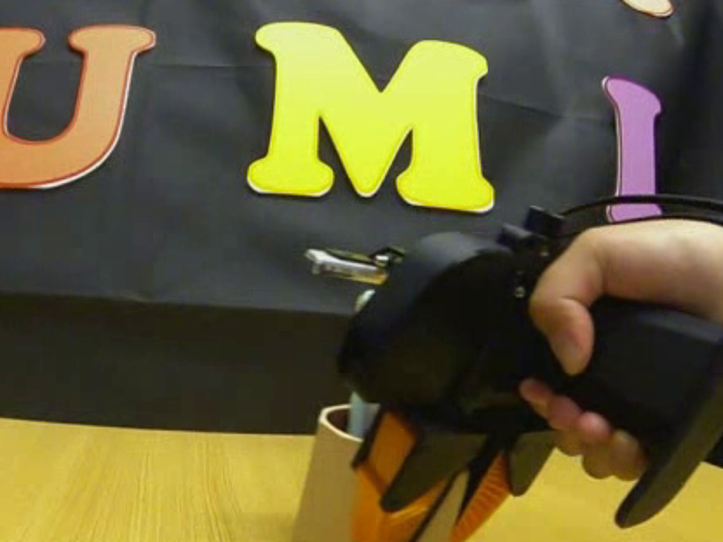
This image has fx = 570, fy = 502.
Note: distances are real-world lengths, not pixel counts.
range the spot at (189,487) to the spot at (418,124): 595 mm
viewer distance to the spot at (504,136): 800 mm
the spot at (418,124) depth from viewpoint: 754 mm
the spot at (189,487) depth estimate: 435 mm
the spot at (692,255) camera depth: 188 mm
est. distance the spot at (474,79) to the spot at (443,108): 94 mm
